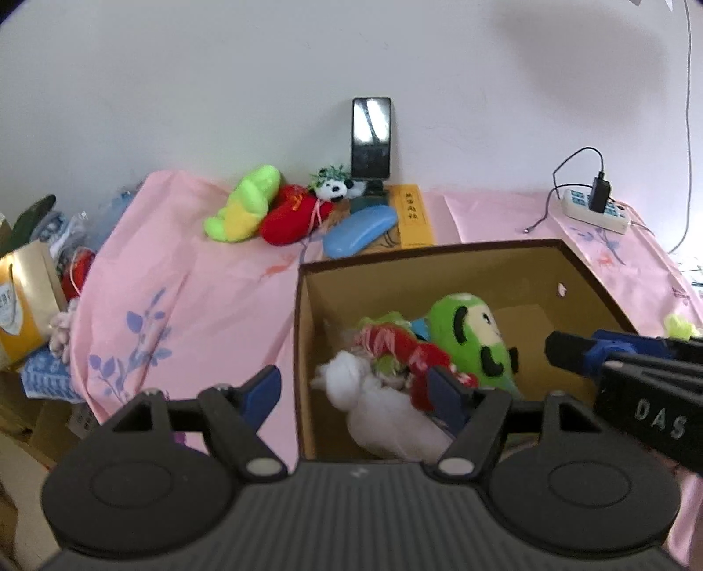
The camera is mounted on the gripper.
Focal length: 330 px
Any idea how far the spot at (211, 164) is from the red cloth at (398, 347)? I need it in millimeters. 610 mm.
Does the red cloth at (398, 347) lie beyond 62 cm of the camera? No.
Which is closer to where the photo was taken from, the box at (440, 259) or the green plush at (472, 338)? The green plush.
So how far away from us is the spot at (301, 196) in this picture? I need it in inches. 22.8 in.
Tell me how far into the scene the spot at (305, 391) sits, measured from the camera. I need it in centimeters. 25.3 cm.
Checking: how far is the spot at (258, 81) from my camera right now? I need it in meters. 0.516 m.
